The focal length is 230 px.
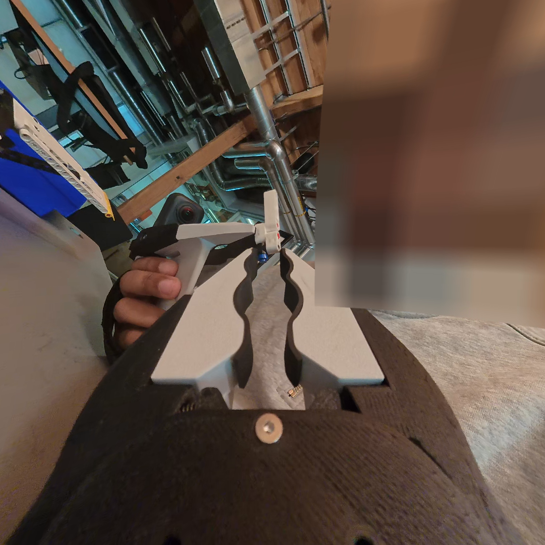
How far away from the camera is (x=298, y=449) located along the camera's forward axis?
47mm

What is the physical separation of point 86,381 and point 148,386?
0.433 feet

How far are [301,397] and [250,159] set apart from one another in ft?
10.88

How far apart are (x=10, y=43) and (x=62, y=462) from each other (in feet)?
7.00

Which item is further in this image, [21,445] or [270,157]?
[270,157]

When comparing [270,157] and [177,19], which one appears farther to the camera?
[177,19]

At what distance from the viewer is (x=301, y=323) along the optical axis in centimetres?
8.2

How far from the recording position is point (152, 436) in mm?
49

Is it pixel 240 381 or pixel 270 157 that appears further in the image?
pixel 270 157

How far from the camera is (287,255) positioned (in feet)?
0.41

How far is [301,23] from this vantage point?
2.33m

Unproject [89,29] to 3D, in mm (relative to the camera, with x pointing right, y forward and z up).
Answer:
(-3404, 4254, 4518)

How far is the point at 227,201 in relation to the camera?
4.71m

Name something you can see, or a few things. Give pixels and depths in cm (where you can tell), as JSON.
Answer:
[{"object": "blue pin", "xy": [262, 257]}, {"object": "small white lego assembly", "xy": [271, 233], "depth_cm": 14.7}, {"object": "long white holed beam", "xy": [59, 159], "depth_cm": 23.9}]

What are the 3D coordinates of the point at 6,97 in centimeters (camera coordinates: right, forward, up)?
(-23.2, 19.9, 15.2)

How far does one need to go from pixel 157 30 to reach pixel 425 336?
4.96 m

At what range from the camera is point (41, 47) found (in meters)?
1.14

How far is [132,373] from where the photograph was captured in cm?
6.5
